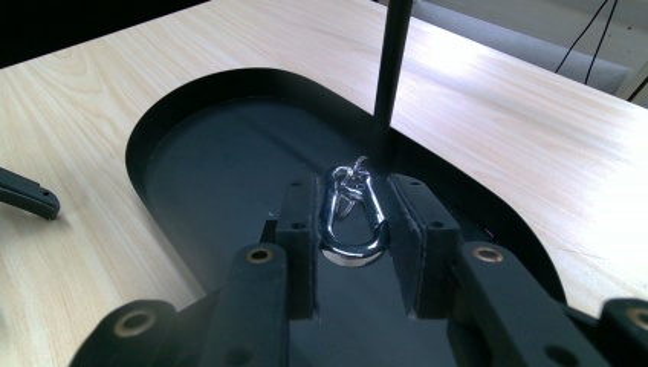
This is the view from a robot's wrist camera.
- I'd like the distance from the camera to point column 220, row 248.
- 205 millimeters
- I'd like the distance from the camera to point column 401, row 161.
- 240 millimeters
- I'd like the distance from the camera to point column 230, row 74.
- 284 millimeters
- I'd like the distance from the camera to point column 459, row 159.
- 257 millimeters
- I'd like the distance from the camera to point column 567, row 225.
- 217 millimeters
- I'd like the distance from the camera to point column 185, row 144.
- 265 millimeters
